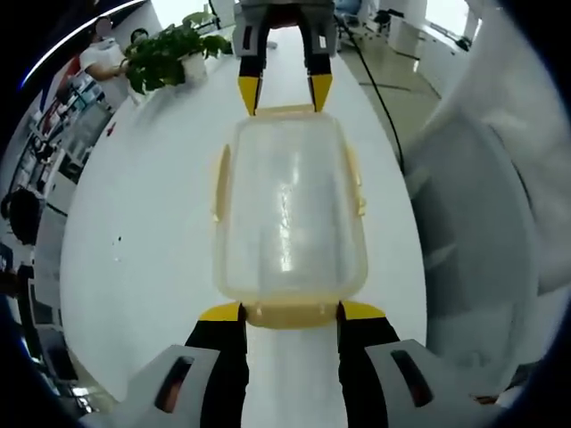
which nearer the surface at (206, 75) or the surface at (172, 241) ... surface at (172, 241)
farther item, the surface at (208, 244) vs the surface at (393, 117) ... surface at (393, 117)
the surface at (280, 76) range from camera (inches) ... 17.0
range to the surface at (209, 270) (inches) ... 10.3
camera range to the surface at (128, 183) (inches) ... 13.9
3D distance between the surface at (128, 183) and the surface at (208, 244) (inches) ... 12.8
straight-line distance the surface at (393, 117) to the surface at (172, 241) (inches) ... 74.8
